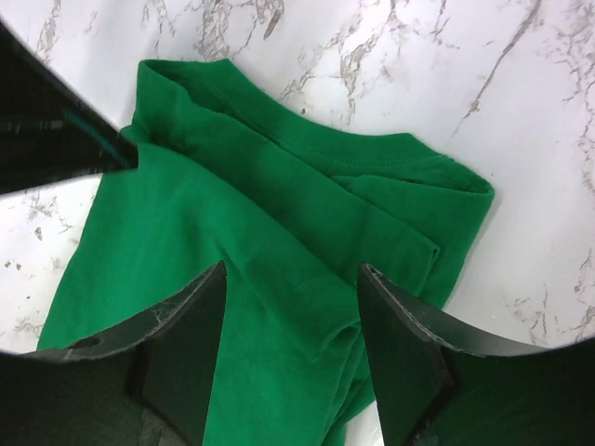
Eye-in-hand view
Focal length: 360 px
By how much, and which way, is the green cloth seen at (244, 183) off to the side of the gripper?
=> left 0.027 m
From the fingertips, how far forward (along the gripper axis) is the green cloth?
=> 0.074 m
